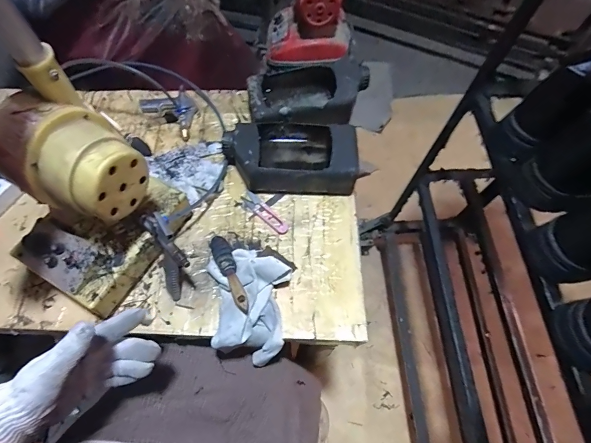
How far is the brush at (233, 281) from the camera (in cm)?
49.1
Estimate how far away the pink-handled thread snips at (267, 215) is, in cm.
56.1
